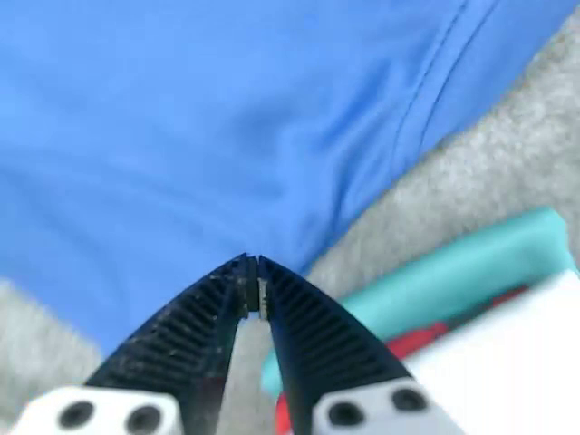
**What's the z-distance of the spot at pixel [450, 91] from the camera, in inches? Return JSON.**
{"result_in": 5.6}

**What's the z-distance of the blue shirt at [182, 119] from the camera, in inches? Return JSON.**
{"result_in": 5.9}

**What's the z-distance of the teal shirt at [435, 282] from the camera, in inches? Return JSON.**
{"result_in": 6.4}

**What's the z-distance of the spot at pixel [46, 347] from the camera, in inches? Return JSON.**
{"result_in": 8.1}

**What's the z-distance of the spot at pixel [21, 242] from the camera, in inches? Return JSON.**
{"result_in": 7.0}

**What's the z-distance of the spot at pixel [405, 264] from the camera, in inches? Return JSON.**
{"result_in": 6.7}

